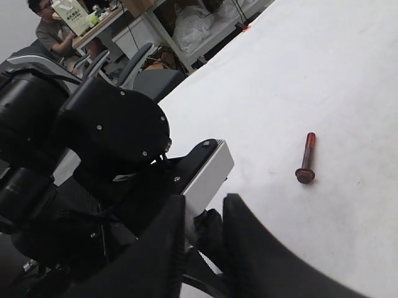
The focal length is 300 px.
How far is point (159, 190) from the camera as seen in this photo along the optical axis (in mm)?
220

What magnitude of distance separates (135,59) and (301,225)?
1.291m

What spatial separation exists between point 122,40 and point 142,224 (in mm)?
2808

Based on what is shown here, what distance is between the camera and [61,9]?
2668 mm

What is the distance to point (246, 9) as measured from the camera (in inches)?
92.38

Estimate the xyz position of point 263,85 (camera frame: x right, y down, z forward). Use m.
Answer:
(0.106, -0.084, 0.520)

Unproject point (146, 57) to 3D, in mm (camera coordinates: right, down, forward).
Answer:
(-269, -369, 1451)

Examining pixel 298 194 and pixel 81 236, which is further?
pixel 81 236

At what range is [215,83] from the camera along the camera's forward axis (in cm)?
63.0

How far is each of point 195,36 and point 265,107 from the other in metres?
2.083

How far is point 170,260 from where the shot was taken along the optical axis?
3.06 inches

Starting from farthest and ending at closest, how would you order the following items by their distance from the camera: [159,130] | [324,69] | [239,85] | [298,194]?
[239,85] → [324,69] → [298,194] → [159,130]

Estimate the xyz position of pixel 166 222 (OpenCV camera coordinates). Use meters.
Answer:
(-0.011, 0.027, 0.094)

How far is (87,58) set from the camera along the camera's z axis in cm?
244.6

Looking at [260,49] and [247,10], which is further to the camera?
[247,10]

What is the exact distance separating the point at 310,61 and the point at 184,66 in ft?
6.714

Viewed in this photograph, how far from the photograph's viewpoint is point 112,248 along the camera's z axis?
0.443 metres

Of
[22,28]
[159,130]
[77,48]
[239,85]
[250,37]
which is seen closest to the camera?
[159,130]

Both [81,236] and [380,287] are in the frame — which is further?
[81,236]

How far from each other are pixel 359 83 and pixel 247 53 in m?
0.285

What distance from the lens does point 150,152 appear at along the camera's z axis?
0.730ft

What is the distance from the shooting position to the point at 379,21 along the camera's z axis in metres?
0.461

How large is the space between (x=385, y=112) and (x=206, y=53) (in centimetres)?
232.7
